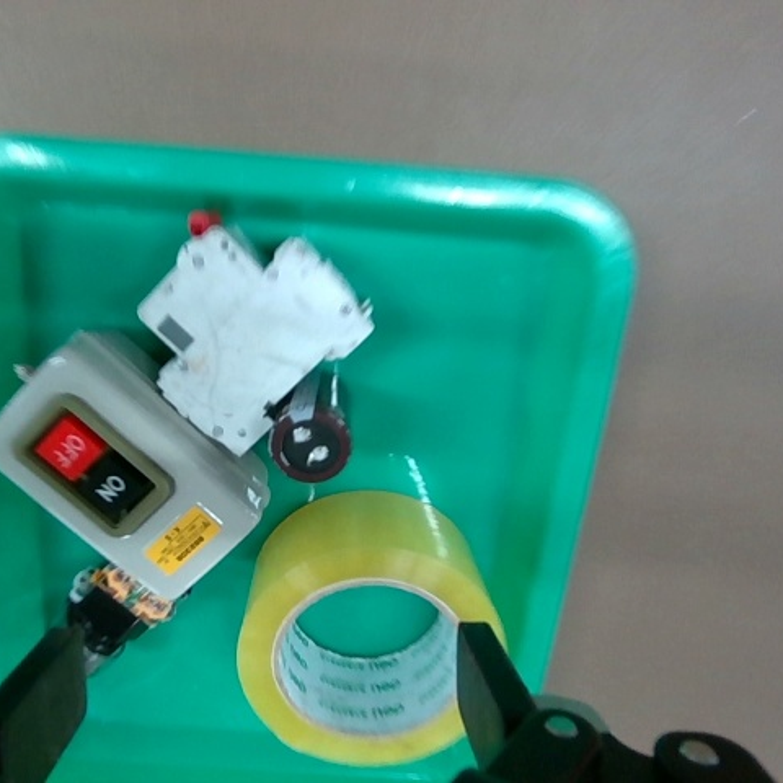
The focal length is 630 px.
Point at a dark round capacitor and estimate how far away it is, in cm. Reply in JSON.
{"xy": [310, 444], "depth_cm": 22.8}
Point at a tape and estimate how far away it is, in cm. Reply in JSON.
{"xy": [353, 710], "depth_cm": 28.7}
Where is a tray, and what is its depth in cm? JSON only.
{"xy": [498, 276], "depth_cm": 25.7}
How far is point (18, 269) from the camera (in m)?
0.26
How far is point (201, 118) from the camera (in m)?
0.24
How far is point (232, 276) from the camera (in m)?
0.23
